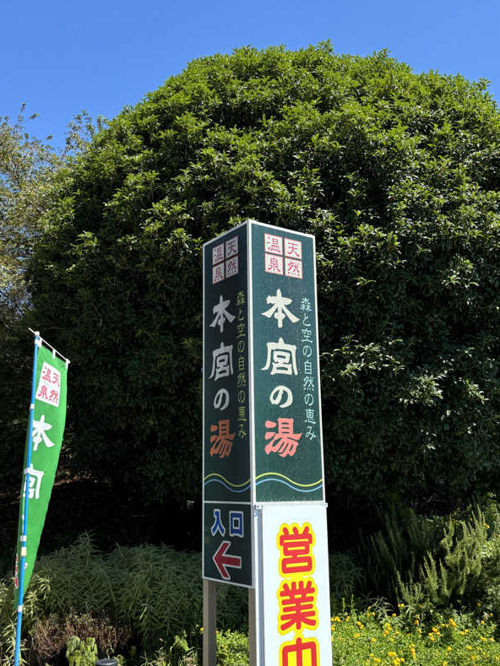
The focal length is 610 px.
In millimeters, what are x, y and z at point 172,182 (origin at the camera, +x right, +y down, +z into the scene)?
(-931, -1809, 7319)

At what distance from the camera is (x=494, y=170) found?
7.60 meters

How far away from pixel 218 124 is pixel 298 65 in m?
1.67

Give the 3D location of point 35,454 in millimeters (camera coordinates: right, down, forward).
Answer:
(-1527, 863, 4291)

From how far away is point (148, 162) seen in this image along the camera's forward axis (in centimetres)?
766

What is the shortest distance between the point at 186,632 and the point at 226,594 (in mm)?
657

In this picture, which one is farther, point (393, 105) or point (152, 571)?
point (393, 105)

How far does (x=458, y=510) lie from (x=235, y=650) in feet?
14.3

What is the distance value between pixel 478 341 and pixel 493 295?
564 millimetres

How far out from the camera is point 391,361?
6.42 m

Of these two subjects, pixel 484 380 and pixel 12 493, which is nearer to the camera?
pixel 484 380

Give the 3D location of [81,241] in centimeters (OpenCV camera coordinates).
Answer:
(-219, -119, 788)

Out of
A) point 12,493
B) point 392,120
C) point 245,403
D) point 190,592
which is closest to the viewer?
point 245,403

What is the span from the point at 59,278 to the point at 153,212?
5.86 ft

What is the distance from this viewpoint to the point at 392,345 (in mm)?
6506

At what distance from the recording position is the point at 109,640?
5.65m

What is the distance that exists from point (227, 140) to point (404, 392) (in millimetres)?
3499

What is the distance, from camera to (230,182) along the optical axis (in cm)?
691

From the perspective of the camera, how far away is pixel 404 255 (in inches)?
263

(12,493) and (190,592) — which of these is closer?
(190,592)

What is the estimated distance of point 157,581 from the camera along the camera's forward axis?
236 inches

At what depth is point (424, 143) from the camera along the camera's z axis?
753 cm

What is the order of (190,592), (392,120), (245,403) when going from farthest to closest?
(392,120)
(190,592)
(245,403)
